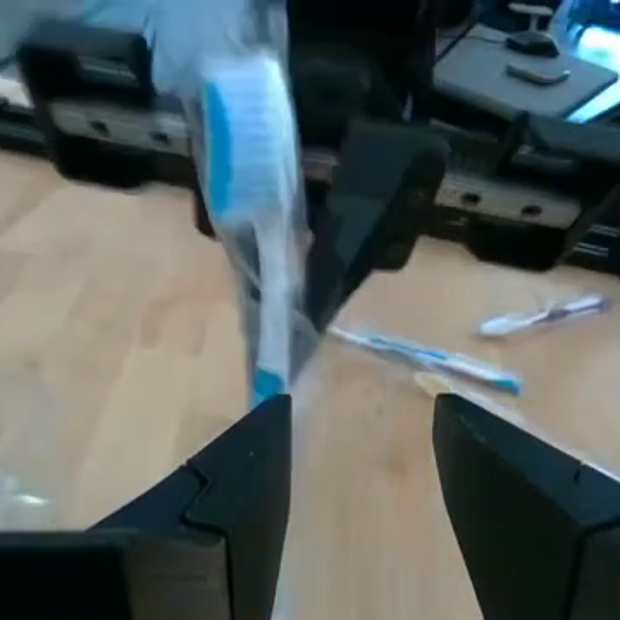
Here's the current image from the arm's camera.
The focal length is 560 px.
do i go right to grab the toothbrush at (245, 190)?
no

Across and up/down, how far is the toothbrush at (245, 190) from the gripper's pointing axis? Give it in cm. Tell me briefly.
You'd move 2.3 centimetres left and 4.1 centimetres up.

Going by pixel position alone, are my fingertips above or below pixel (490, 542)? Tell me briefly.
In the image, the fingertips are above pixel (490, 542).

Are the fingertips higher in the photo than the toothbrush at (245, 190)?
No.

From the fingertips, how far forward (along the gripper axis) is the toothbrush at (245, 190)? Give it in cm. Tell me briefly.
Estimated 1.8 centimetres.

